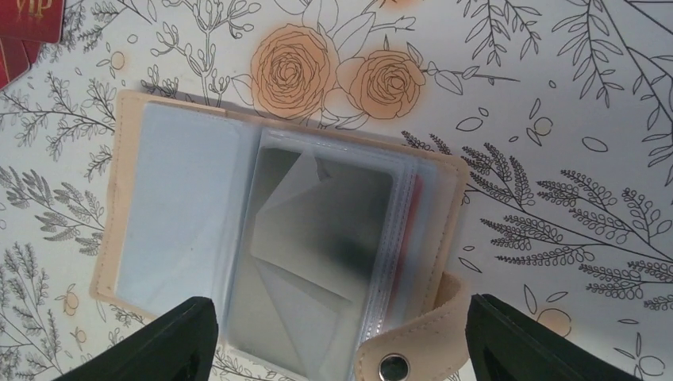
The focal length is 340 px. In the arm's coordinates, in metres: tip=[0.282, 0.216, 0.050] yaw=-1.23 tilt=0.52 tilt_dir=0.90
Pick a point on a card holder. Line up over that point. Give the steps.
Card holder: at (281, 218)
Where the gripper would land: (373, 281)
Error right in the picture ≈ -0.035 m
Error up in the picture ≈ 0.024 m
Picture right, in the arm's axes = (cos(yaw), sin(yaw)) = (cos(-1.23), sin(-1.23)) = (0.334, -0.942)
Picture up, in the arm's axes = (-sin(yaw), cos(yaw)) = (0.942, 0.334)
Move = error right * picture right + error up * picture up = -0.035 * (0.334, -0.942) + 0.024 * (0.942, 0.334) = (0.011, 0.041) m
Goal = tip + move = (0.282, 0.216) + (0.011, 0.041) = (0.293, 0.257) m
Length of the move = sqrt(0.011^2 + 0.041^2) = 0.042 m
Lined up before the move (within 0.02 m)? 0.042 >= 0.02, so no
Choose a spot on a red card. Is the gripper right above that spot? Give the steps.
Red card: at (31, 17)
Where the gripper would land: (373, 281)
Error right in the picture ≈ -0.188 m
Error up in the picture ≈ 0.130 m
Picture right, in the arm's axes = (cos(yaw), sin(yaw)) = (cos(-1.23), sin(-1.23)) = (0.334, -0.942)
Picture up, in the arm's axes = (-sin(yaw), cos(yaw)) = (0.942, 0.334)
Move = error right * picture right + error up * picture up = -0.188 * (0.334, -0.942) + 0.130 * (0.942, 0.334) = (0.060, 0.221) m
Goal = tip + move = (0.282, 0.216) + (0.060, 0.221) = (0.342, 0.437) m
Length of the move = sqrt(0.060^2 + 0.221^2) = 0.229 m
Lined up (within 0.02 m)? 0.229 >= 0.02, so no
